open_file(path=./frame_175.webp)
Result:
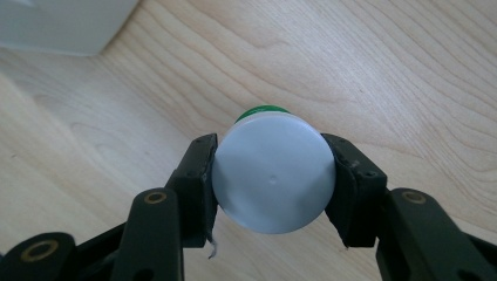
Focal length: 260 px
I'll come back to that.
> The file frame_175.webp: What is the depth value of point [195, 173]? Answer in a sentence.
The depth of point [195, 173] is 2.9 in.
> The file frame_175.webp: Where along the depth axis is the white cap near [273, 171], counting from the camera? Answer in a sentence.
The z-distance from the camera to the white cap near [273, 171] is 3.1 in.
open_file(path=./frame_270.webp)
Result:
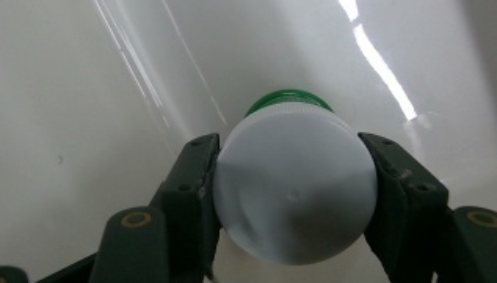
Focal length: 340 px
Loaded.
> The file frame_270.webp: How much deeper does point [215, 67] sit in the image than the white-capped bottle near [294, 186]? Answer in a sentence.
The distance from the camera to point [215, 67] minus the distance to the white-capped bottle near [294, 186] comes out to 2.5 in.
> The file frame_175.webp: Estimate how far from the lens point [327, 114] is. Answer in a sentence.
The camera is separated from point [327, 114] by 6.1 in.
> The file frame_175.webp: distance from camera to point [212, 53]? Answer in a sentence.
The scene depth at point [212, 53] is 6.0 in.
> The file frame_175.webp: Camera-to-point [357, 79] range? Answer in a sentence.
Measured from the camera, point [357, 79] is 5.9 in away.
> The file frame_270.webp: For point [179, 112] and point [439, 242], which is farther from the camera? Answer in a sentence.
Comparing point [179, 112] with point [439, 242], the object at greater depth is point [179, 112].
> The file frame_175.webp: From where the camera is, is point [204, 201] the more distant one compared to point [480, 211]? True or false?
false
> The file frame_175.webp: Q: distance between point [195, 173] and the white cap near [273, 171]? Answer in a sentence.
The real-world distance between point [195, 173] and the white cap near [273, 171] is approximately 0.9 in.
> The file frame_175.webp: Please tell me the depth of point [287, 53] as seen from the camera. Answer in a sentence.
The picture puts point [287, 53] at a depth of 5.9 in.
